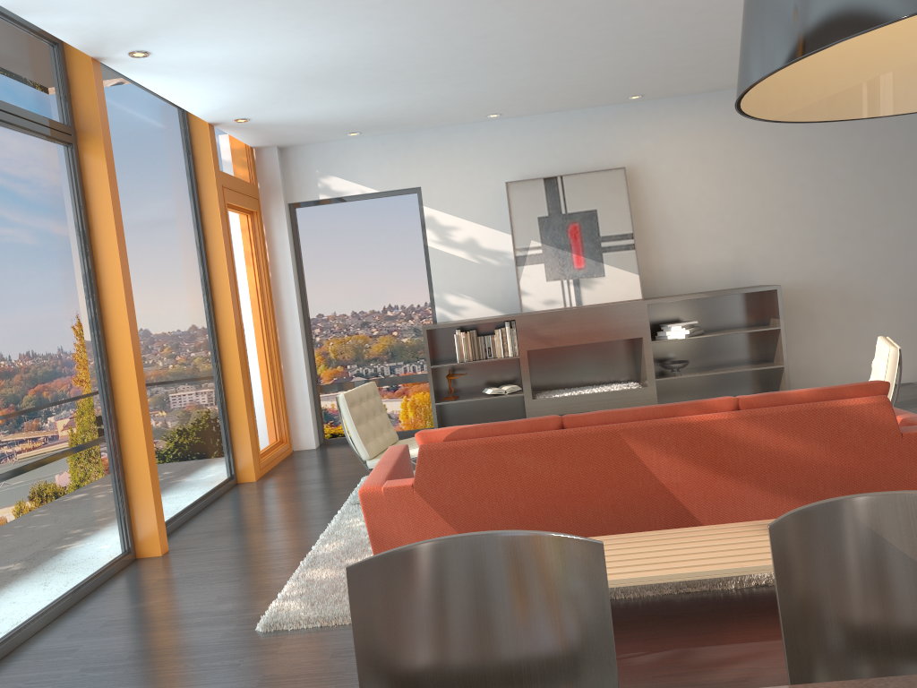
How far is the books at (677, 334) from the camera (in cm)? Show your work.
Edges: (656, 336), (703, 331)
Physical span ~ 46.4 cm
Apparent span = sqrt((703 - 656)**2 + (336 - 331)**2) = 47 px
Focal length ~ 790 px
Depth = focal length * physical span / apparent span = 790 * 46.4 / 47 = 779.9 cm
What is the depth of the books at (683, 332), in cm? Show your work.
Edges: (656, 334), (703, 332)
Physical span ~ 45.5 cm
Apparent span = sqrt((703 - 656)**2 + (334 - 332)**2) = 47 px
Depth = focal length * physical span / apparent span = 790 * 45.5 / 47 = 764.8 cm
